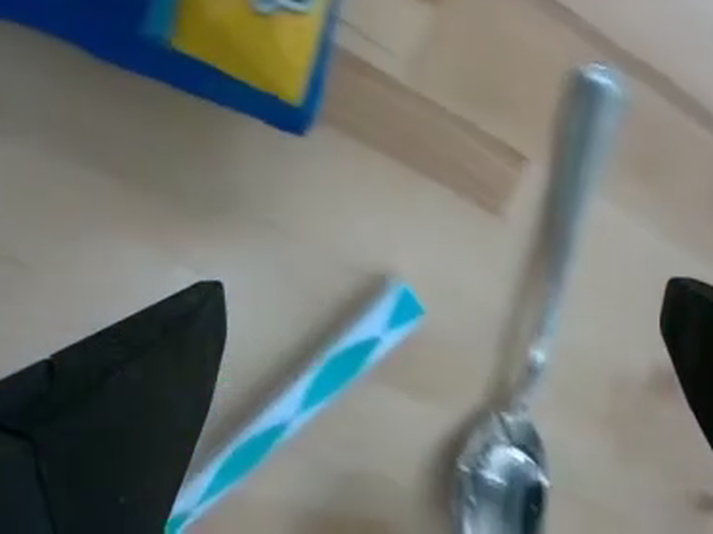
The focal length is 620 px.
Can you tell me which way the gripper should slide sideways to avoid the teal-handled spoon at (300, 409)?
right
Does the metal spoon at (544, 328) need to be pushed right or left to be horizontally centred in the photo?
left
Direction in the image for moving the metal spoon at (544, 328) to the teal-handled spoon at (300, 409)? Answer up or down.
down
